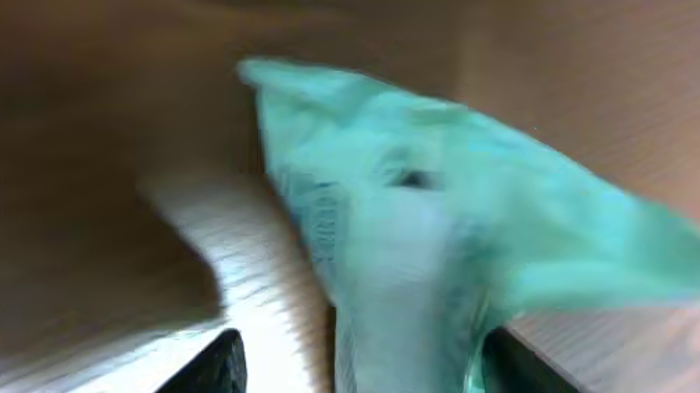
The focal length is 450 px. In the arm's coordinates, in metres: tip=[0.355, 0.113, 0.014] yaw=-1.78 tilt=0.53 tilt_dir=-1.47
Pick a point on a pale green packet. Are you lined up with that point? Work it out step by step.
Pale green packet: at (465, 231)
Spot straight below the gripper: (301, 307)
Offset right in the picture ≈ 0.044 m
Offset up in the picture ≈ 0.018 m
Picture right, in the arm's axes = (cos(yaw), sin(yaw)) = (cos(-1.78), sin(-1.78)) = (-0.208, -0.978)
Picture up, in the arm's axes = (-sin(yaw), cos(yaw)) = (0.978, -0.208)
Move = offset right × picture right + offset up × picture up = 0.044 × (-0.208, -0.978) + 0.018 × (0.978, -0.208) = (0.008, -0.047) m
Goal = tip + move = (0.355, 0.113) + (0.008, -0.047) = (0.363, 0.066) m
Distance to move = √(0.008² + (-0.047)²) = 0.048 m
Lined up (within 0.02 m)? 0.048 ≥ 0.02, so no
